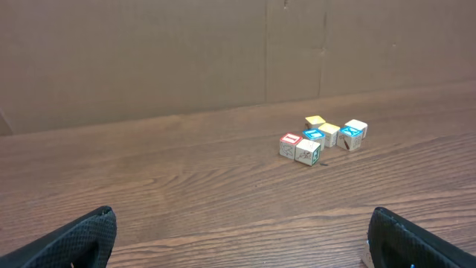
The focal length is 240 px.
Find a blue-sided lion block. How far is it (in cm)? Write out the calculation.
Location: (314, 135)
Opposite edges: (307, 130), (323, 143)
Size in pixels = sqrt((323 - 307)**2 + (143 - 130)**2) = 21 px
Actual size ~ 3.6 cm
Depth = focal length * actual size / size in pixels = 240 * 3.6 / 21 = 41.1 cm
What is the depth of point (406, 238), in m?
0.067
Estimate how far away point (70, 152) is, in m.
0.487
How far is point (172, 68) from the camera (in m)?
0.579
